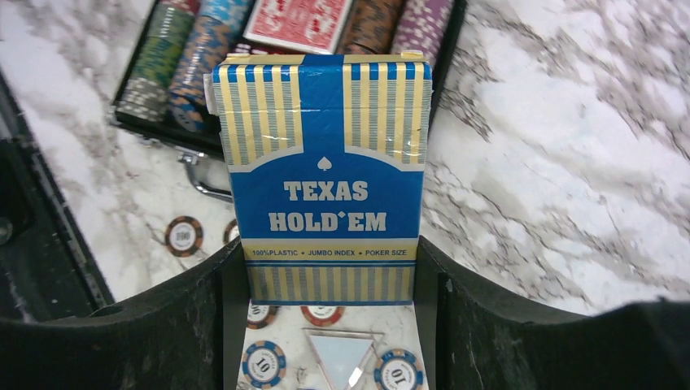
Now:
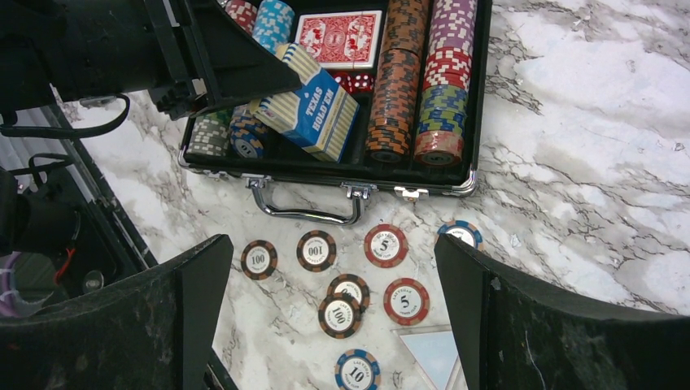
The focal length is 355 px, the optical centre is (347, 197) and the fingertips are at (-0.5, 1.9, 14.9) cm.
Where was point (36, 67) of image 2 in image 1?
out of view
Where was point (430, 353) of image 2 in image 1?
[335, 355]
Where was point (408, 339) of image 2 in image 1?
[317, 339]
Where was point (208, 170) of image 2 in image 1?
[140, 134]
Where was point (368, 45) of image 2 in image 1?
[331, 30]
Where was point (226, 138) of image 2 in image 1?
[164, 102]
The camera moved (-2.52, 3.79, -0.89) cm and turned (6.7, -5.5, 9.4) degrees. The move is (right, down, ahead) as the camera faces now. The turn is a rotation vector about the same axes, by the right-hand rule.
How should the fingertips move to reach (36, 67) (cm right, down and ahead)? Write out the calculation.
Same point in image 1: out of view, so can't triangulate
Depth by eye ≈ 17.9 cm
Right of the camera ≈ -15.9 cm
Down from the camera ≈ -6.7 cm
Offset = (right, down, depth) - fingertips = (-15.9, -6.7, 17.9) - (-0.5, 1.9, 14.9) = (-15.4, -8.6, 3.0) cm
If I closed now, would that point be between the fingertips? no
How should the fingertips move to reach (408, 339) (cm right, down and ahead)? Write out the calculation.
Same point in image 1: (317, 339)
Lens distortion: small
With the camera's turn undone = (317, 339) rotated by (-6.7, 5.5, -9.4) degrees = (379, 390)
Shift in y = 390 - 339 = 51 px
Pixels from centre = 390 - 197 = 193 px
Depth = (focal length · move down - pixels from centre · move ahead) / shift = (355 · 3.79 - 193 · (-0.89)) / 51 = (1345.45 - (-171.77)) / 51 = 1517.22 / 51 = 29.7 cm
Right of the camera ≈ 5.2 cm
Down from the camera ≈ 12.1 cm
Offset = (right, down, depth) - fingertips = (5.2, 12.1, 29.7) - (-0.5, 1.9, 14.9) = (5.7, 10.2, 14.8) cm
If I closed now, would that point be between the fingertips? no
